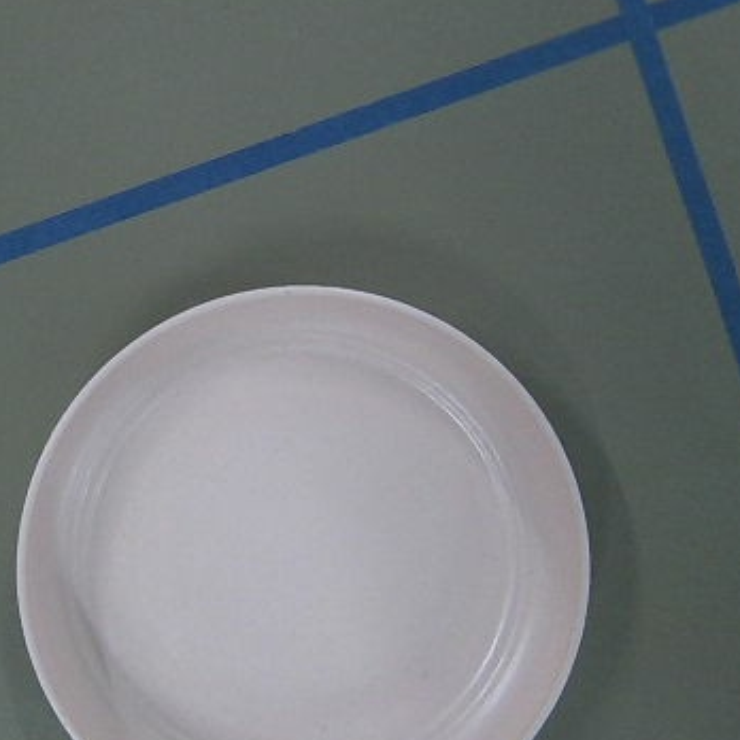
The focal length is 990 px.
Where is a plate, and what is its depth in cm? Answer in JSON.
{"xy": [305, 564], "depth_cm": 36.9}
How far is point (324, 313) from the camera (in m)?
0.348
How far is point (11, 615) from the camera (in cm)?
37.6
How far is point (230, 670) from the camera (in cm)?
37.1
